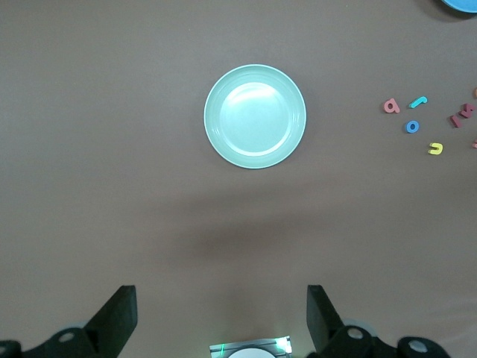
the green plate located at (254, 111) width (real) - 19.7cm.
